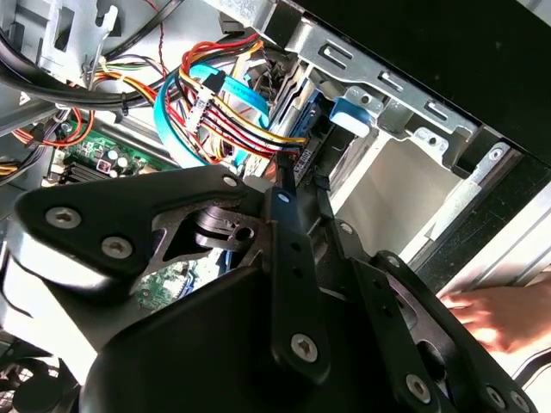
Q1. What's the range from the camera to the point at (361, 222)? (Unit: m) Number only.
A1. 0.264

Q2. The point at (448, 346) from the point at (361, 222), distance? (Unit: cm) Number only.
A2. 17.3

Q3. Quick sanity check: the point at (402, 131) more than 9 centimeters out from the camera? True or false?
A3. true

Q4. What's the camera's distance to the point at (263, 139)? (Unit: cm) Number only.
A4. 15.3

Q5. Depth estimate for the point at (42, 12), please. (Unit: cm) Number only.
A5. 24.7

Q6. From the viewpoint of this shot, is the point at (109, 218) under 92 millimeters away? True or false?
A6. true

